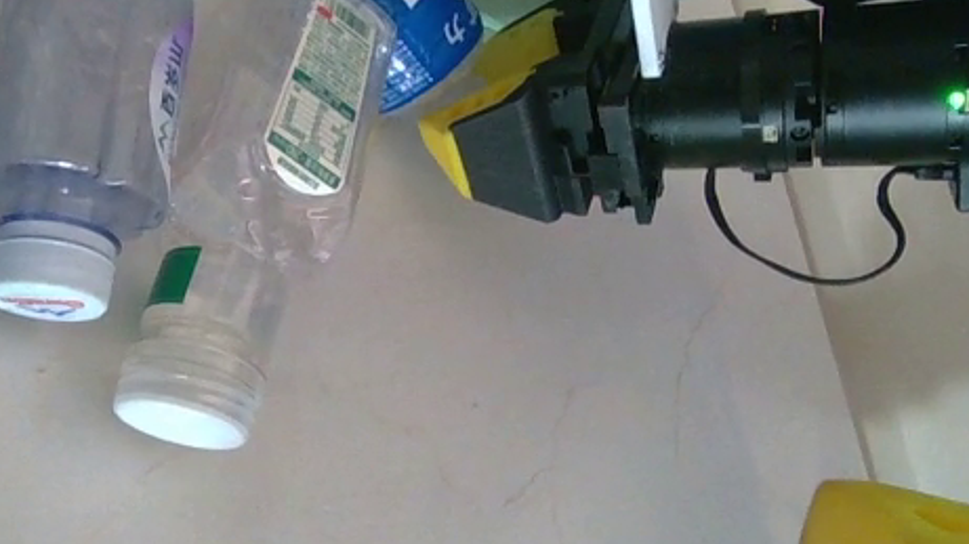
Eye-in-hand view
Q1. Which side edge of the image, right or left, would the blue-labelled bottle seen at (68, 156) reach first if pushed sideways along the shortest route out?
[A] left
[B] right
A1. [A] left

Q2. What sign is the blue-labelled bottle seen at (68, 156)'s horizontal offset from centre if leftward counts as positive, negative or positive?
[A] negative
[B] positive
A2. [B] positive

